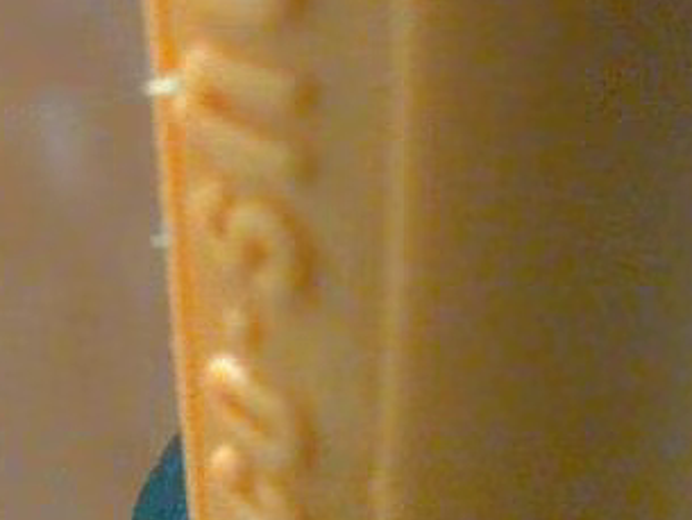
Tell me the distance between the camera and the surface at (640,357). [millimeters]

50

Tell me the distance between the camera and the surface at (538,439). [millimeters]

52

Tell me the distance between the camera and the surface at (468,309). [millimeters]

49

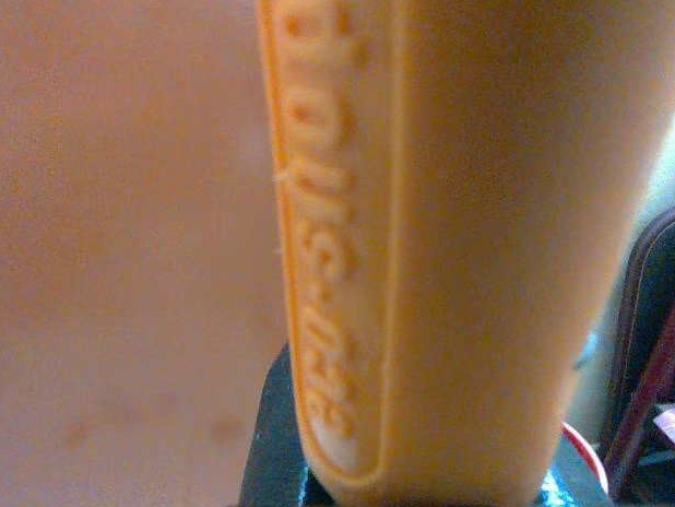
Tell me the distance between the camera and the surface at (327,419). [millimeters]

70

Tell me the distance between the camera and the surface at (555,351). [millimeters]

55

Tell me the distance between the camera and the surface at (377,464). [millimeters]

66

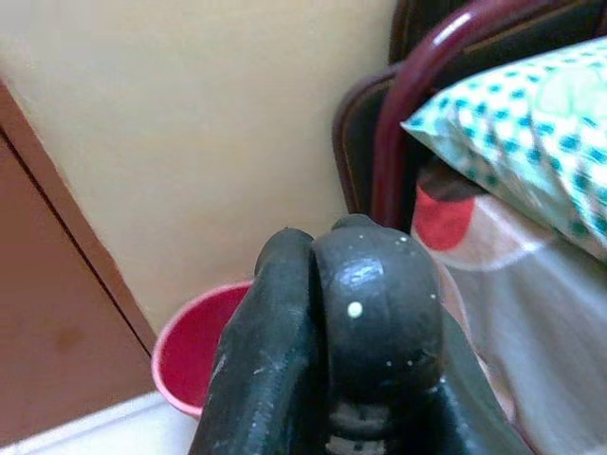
Tell me the distance between the camera and the surface at (192,318). [millimeters]

714

Tell me the distance between the camera and the surface at (301,261). [millimeters]

72

Tell me the distance between the camera and the surface at (548,189). [millimeters]

353

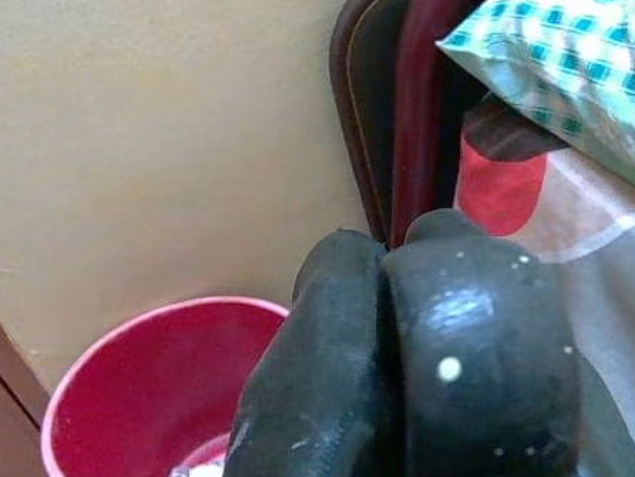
Tell me the distance between the camera and the surface at (26,188). [millimeters]

573

Tell me the distance between the camera and the surface at (259,131). [millimeters]

616

Tell me the distance between the camera and the surface at (178,173). [millimeters]

614

